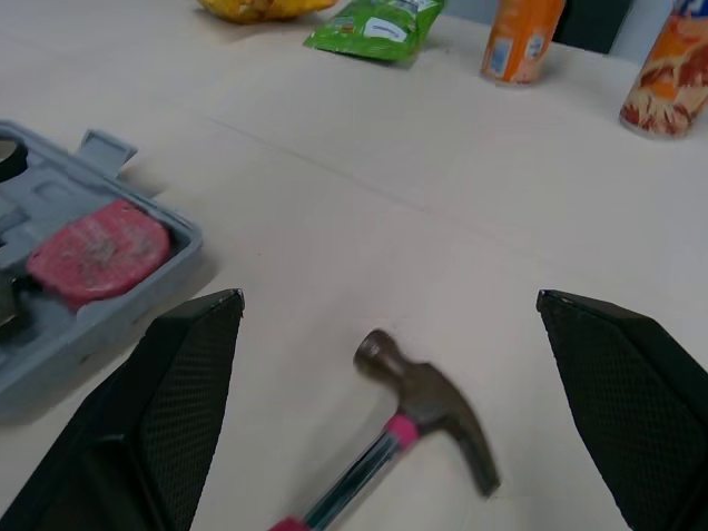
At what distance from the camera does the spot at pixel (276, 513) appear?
14.7 cm.
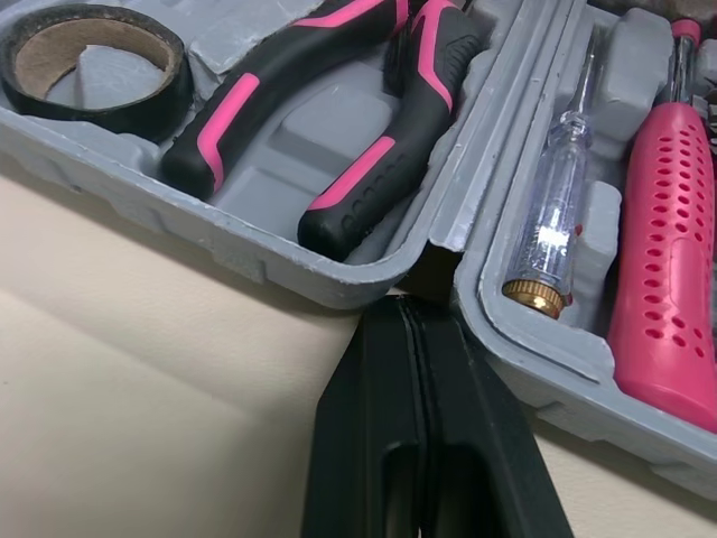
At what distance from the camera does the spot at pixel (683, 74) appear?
15.0 cm.
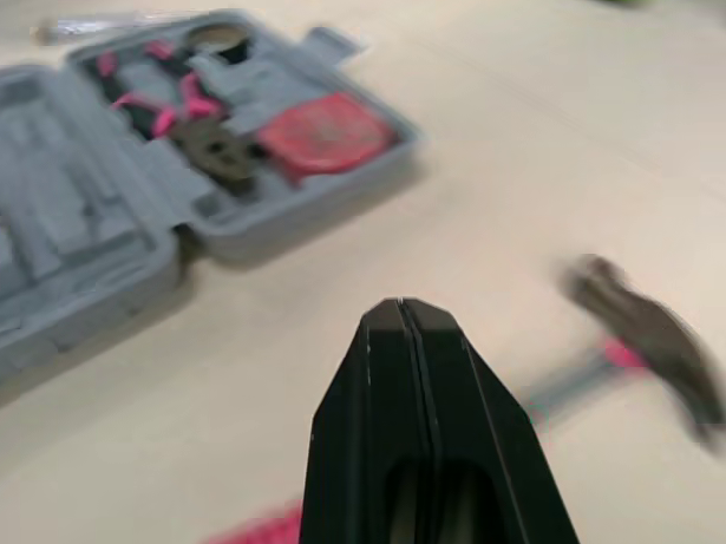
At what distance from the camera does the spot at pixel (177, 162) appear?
21.4 cm.
